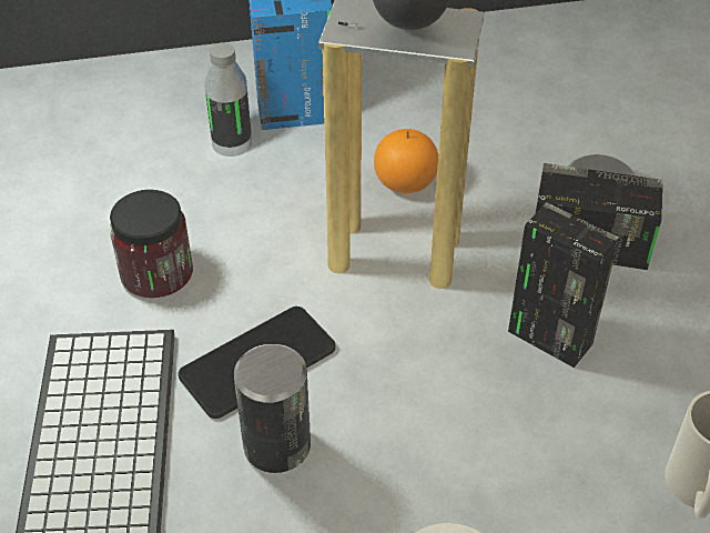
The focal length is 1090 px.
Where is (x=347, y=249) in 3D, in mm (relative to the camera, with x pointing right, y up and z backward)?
(-8, 19, -1208)

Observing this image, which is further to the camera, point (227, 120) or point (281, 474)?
point (227, 120)

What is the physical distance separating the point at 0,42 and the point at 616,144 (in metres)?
0.825

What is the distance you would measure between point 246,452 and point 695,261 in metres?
0.560

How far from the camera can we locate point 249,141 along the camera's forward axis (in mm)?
1369

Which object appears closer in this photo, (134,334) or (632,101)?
(134,334)

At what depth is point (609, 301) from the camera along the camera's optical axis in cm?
120.0

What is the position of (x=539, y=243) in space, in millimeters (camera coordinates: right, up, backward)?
(179, 22, -1056)

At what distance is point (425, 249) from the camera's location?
1255 millimetres

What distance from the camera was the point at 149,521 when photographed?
997mm

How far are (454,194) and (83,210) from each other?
46.4 centimetres

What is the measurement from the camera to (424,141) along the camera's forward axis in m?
1.281

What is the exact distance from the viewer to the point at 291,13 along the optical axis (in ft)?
4.210

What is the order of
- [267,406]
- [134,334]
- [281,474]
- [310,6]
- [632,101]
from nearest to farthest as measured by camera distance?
[267,406], [281,474], [134,334], [310,6], [632,101]

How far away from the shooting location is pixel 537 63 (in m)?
1.501

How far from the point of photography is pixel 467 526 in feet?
3.220

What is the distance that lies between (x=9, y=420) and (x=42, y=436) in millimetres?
56
